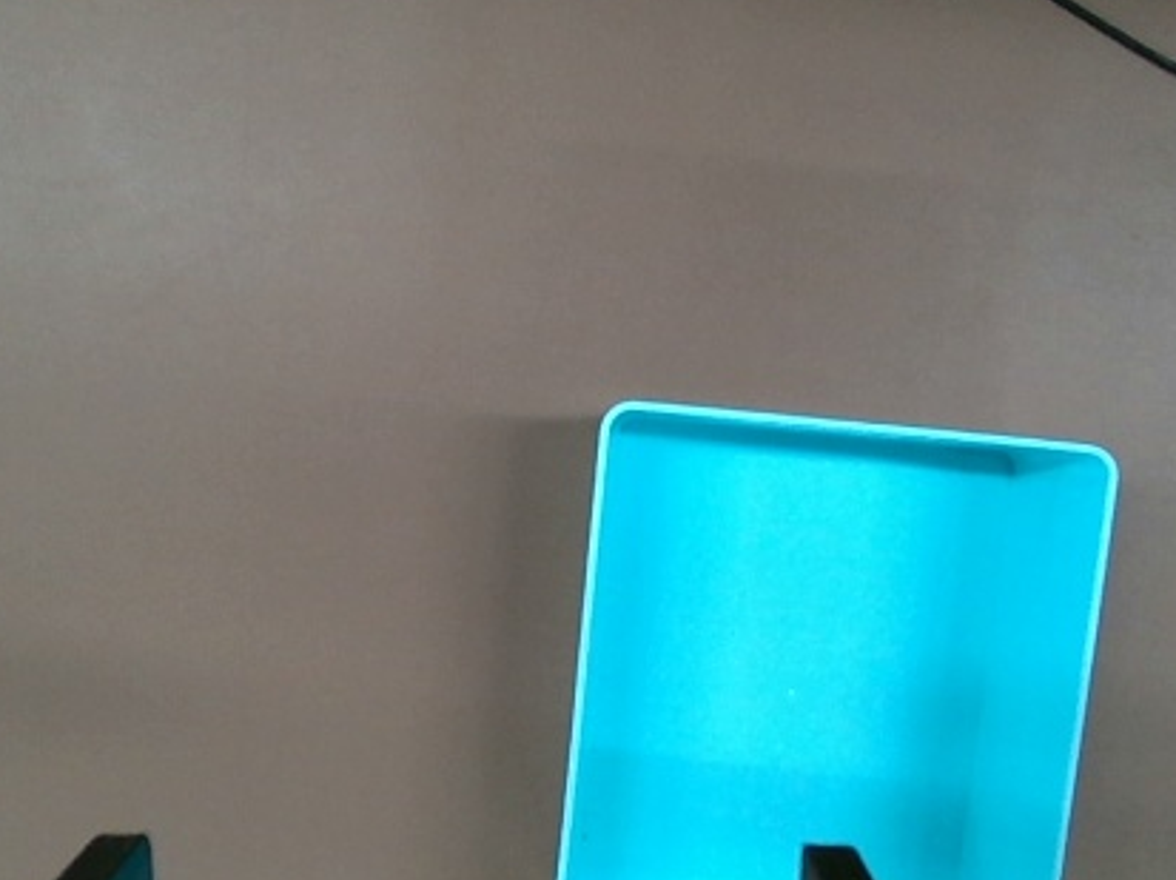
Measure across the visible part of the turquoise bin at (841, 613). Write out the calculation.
True size ≈ 25.8 cm
Opposite edges: (575, 721), (1074, 769)
Size in pixels = sqrt((1074 - 575)^2 + (769 - 721)^2) = 501 px
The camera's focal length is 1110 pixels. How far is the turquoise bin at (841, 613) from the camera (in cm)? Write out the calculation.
Distance = focal length * true size / size in pixels = 1110 * 25.8 / 501 = 57.2 cm
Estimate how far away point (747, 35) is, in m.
0.59
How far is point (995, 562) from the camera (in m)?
0.61
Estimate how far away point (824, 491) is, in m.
0.61
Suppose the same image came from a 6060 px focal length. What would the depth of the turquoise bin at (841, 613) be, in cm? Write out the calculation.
Distance = focal length * true size / size in pixels = 6060 * 25.8 / 501 = 312.1 cm
